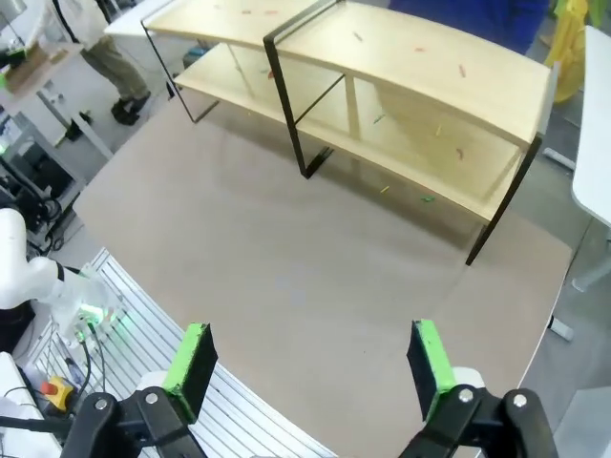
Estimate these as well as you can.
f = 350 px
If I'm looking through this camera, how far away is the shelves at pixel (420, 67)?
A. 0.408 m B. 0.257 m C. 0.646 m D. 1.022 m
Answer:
A
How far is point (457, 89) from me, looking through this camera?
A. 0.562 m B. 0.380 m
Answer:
B
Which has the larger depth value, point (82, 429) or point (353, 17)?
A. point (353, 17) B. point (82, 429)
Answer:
A
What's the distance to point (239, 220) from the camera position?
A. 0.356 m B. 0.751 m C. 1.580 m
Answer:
B
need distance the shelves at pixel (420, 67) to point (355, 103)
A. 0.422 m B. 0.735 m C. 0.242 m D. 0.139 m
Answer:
C
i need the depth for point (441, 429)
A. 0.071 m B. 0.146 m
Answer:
A
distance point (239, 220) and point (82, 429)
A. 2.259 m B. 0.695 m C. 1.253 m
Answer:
B
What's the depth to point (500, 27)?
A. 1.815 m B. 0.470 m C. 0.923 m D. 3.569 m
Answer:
C
